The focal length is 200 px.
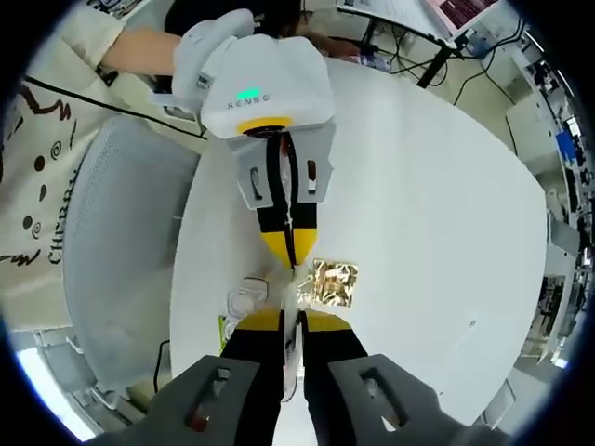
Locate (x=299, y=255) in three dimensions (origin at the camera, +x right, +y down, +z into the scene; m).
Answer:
(0.005, 0.030, 0.183)

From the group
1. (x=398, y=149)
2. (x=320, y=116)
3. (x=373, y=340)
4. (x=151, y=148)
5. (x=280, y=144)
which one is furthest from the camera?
(x=398, y=149)

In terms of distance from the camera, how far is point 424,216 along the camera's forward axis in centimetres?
27.1

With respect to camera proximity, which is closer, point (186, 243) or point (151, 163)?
point (151, 163)

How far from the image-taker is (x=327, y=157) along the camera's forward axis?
0.14 meters

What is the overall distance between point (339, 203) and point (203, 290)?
0.24 metres

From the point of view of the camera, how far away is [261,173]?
0.15 metres

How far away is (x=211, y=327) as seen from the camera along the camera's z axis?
0.26 metres

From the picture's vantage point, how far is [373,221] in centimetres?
27.2

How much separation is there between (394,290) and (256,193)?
0.25 meters

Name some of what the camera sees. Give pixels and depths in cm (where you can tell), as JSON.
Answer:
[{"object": "gold foil packet", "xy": [332, 283], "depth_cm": 26.5}, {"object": "white tube", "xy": [289, 295]}, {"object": "grey mesh chair", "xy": [121, 232]}]

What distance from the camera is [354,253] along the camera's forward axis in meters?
0.27

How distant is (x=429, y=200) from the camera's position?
272mm

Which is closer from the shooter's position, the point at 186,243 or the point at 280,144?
the point at 280,144

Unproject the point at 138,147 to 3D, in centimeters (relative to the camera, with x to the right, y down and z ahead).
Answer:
(-21.4, -10.5, 19.1)

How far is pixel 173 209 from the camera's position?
0.30 m

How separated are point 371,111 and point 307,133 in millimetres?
240

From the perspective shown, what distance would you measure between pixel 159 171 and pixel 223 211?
0.12 meters
